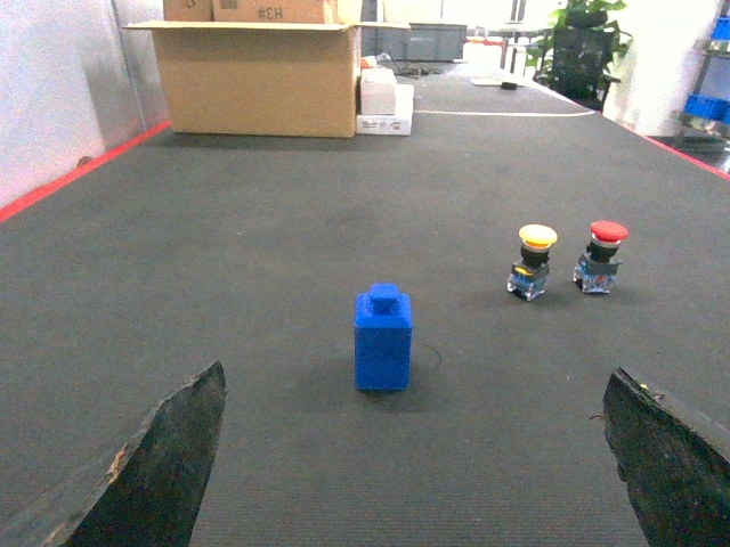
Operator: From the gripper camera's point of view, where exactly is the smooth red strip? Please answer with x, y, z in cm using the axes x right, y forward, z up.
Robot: (-59.7, 80.5, 15.5)
